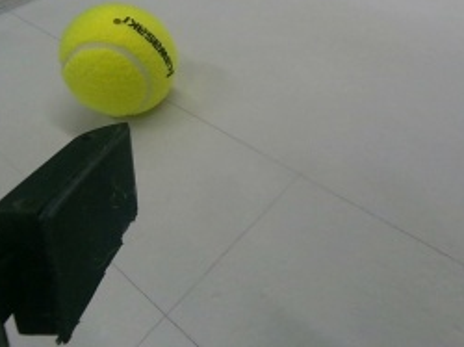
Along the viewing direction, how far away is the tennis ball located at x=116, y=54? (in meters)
0.214 m
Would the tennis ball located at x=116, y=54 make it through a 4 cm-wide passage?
no
